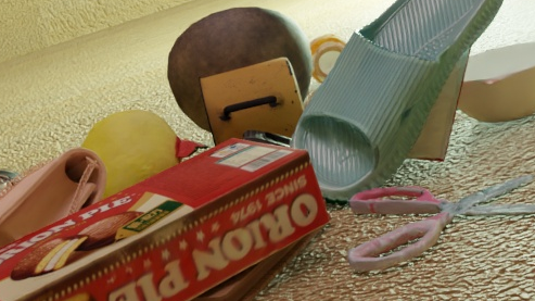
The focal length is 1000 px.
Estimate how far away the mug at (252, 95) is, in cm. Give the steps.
Edge pixels: (208, 118), (300, 93)
Actual size ≈ 9.5 cm
Size in the image = √((300 − 208)² + (118 − 93)²) = 95 px
Depth = focal length × actual size / size in the image = 1000 × 9.5 / 95 = 100.0 cm
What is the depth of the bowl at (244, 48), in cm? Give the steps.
Edge pixels: (170, 89), (306, 41)
Actual size ≈ 15.9 cm
Size in the image = √((306 − 170)² + (89 − 41)²) = 144 px
Depth = focal length × actual size / size in the image = 1000 × 15.9 / 144 = 110.4 cm
